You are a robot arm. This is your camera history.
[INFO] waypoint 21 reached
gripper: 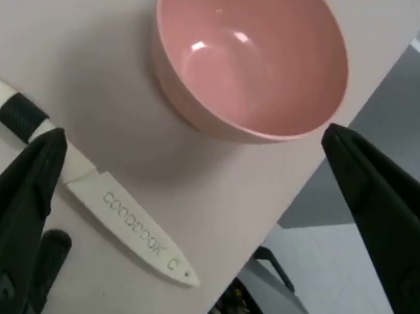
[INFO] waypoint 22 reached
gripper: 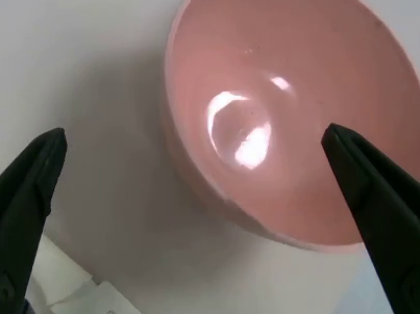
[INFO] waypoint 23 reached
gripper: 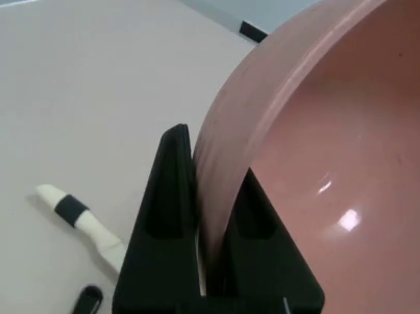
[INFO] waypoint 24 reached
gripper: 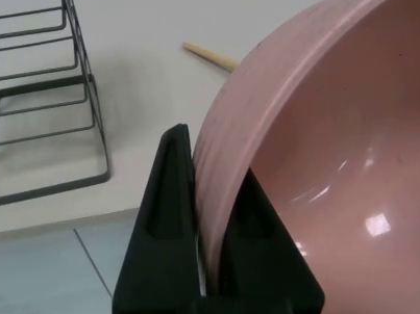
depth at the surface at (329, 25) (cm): 7.7
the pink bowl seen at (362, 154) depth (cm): 16.6
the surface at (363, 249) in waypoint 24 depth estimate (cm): 16.6
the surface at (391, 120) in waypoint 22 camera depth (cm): 20.9
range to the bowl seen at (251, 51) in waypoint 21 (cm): 30.7
